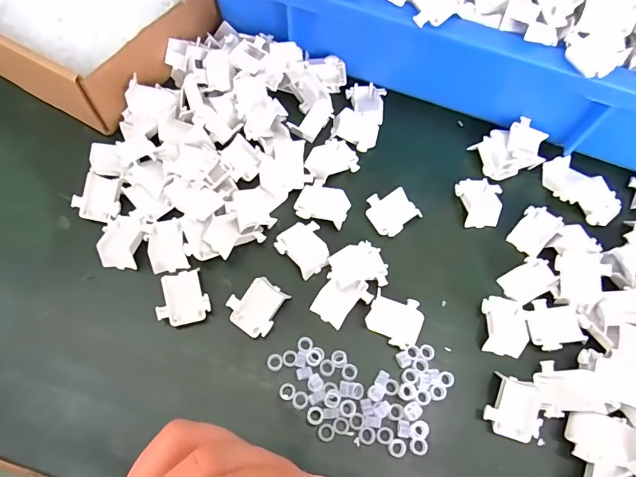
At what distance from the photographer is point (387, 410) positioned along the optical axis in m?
0.242

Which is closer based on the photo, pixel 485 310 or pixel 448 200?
pixel 485 310

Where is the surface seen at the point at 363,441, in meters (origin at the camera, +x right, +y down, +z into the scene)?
(0.024, 0.108, 0.236)

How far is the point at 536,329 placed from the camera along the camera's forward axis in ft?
0.863

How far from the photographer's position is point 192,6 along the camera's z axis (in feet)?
1.047

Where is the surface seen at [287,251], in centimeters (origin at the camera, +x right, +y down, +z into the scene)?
(-1.9, 0.8, 27.6)

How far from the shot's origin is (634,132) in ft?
0.934

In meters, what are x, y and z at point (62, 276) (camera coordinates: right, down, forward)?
(-0.156, 0.023, 0.269)

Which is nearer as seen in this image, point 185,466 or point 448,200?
point 185,466

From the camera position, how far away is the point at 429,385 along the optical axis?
9.80 inches

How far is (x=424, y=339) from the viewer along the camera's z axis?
0.261 meters

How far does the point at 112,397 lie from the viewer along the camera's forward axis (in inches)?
9.49

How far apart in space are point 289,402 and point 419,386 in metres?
0.073

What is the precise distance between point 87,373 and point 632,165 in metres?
0.376

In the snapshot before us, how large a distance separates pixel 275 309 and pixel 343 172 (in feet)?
0.352

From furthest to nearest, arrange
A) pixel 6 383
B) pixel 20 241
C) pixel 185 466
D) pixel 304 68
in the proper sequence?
pixel 304 68
pixel 20 241
pixel 6 383
pixel 185 466

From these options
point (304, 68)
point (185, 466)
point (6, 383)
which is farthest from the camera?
point (304, 68)

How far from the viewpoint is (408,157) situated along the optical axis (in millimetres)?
316

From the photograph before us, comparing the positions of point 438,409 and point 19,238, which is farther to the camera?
point 19,238

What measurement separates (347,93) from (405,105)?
0.045m

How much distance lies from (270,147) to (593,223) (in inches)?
8.77

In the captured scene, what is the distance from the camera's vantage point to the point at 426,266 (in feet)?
0.932

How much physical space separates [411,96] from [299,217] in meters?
0.133
